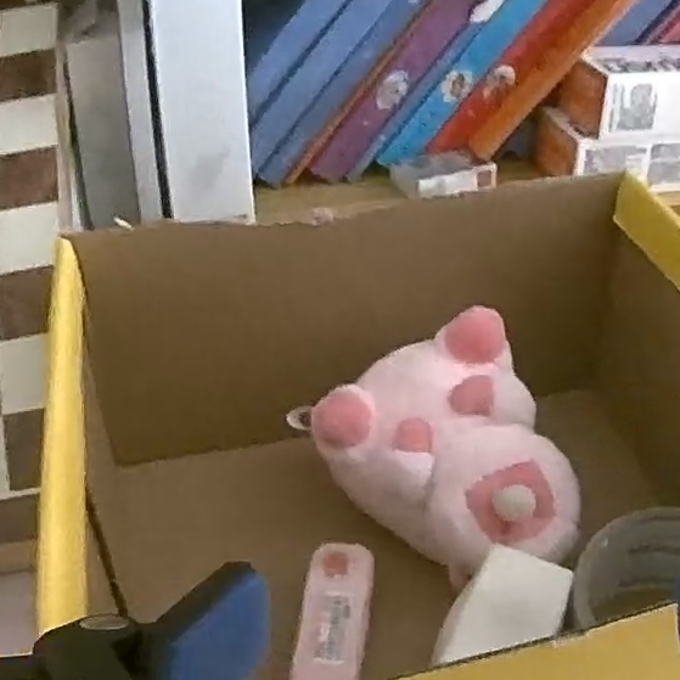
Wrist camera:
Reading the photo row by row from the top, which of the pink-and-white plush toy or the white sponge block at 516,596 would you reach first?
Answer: the pink-and-white plush toy
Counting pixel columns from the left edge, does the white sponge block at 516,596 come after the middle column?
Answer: yes
